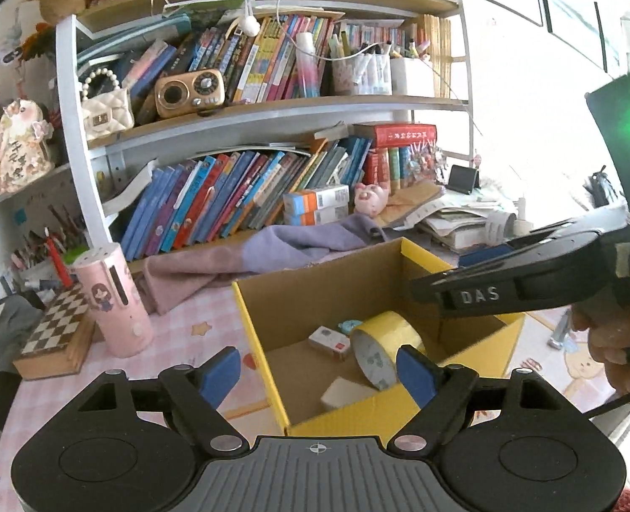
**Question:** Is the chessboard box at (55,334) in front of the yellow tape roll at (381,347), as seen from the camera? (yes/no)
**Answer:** no

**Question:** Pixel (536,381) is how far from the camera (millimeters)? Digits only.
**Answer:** 73

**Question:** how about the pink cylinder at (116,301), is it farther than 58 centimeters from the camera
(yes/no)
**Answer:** no

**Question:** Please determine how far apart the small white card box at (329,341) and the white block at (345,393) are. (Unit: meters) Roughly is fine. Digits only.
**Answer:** 0.10

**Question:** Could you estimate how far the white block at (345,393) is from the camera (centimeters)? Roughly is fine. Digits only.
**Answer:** 30

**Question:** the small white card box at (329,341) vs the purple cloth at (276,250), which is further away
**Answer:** purple cloth

